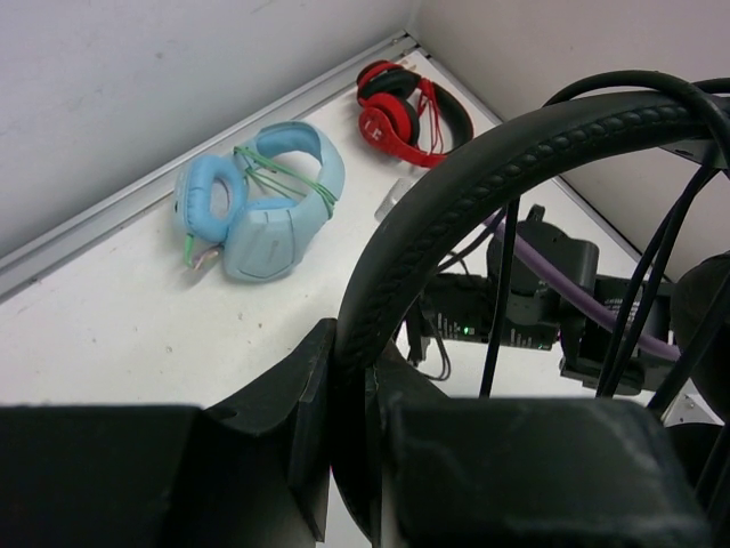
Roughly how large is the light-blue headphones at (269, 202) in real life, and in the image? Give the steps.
Actual size ≈ 20.0 cm
Edges: (186, 239), (343, 171)
Size in pixels = √((343 - 186)² + (239 - 171)²) = 171 px
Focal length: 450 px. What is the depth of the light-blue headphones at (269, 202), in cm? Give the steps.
Depth = focal length × actual size / size in pixels = 450 × 20.0 / 171 = 52.6 cm
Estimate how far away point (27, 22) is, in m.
0.38
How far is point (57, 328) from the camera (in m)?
0.50
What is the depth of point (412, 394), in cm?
8.4
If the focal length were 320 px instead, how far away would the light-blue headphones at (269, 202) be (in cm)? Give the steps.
Depth = focal length × actual size / size in pixels = 320 × 20.0 / 171 = 37.4 cm
